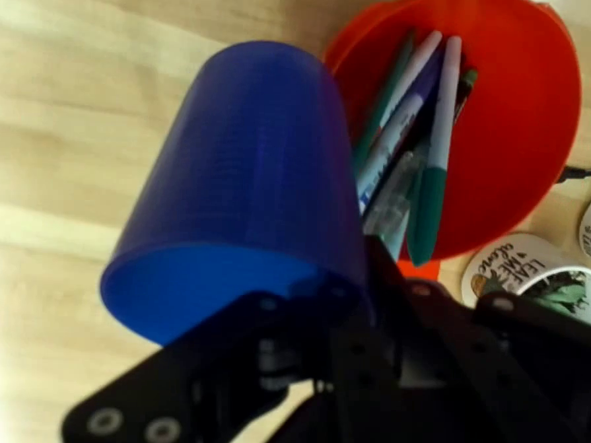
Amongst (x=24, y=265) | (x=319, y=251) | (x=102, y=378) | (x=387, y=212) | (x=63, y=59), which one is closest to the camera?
(x=319, y=251)

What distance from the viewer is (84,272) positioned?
0.316m

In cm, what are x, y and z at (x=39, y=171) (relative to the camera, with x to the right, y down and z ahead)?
(-15.3, -3.0, 28.0)

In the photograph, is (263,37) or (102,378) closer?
(263,37)

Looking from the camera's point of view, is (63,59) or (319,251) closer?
(319,251)

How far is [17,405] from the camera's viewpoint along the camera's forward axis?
352 millimetres

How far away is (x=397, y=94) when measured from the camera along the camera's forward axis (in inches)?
9.91

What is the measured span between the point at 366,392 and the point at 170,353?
0.040 metres

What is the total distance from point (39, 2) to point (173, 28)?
0.226 feet

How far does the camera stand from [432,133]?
25.3cm

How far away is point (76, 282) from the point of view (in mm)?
318

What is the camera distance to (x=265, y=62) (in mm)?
166

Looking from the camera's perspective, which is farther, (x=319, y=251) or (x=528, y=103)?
(x=528, y=103)

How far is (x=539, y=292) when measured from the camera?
34.4 cm

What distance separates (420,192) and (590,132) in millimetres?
190

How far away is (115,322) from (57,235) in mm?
77

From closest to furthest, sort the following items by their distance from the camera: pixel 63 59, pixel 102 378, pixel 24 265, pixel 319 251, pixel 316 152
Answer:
pixel 319 251, pixel 316 152, pixel 63 59, pixel 24 265, pixel 102 378

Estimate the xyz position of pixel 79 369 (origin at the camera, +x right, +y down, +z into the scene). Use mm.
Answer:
(-159, 109, 349)

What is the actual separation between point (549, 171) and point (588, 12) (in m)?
0.129

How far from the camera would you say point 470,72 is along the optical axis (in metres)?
0.283

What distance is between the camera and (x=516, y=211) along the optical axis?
26.0cm

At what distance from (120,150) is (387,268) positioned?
20.2cm

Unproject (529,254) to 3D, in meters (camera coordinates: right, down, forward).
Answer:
(0.158, 0.022, 0.340)
